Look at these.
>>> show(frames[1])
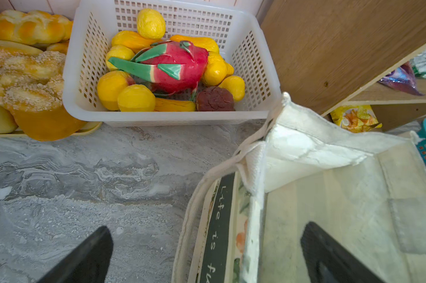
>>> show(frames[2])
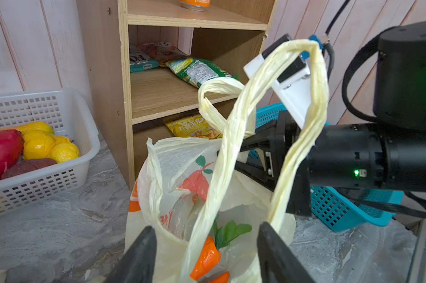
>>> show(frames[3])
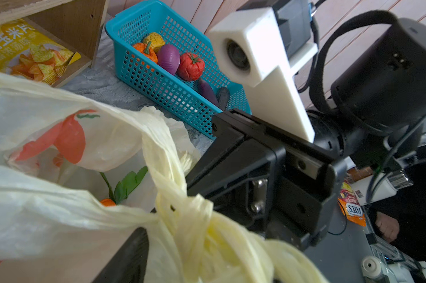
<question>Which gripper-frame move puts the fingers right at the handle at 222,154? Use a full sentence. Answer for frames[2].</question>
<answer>The gripper-frame move from the fingertips to the handle at 222,154 is 11 millimeters to the right, 19 millimeters up and 36 millimeters forward.</answer>
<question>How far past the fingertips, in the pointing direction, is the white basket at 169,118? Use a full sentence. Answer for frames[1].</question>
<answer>The gripper's remaining advance to be level with the white basket at 169,118 is 199 millimeters.</answer>
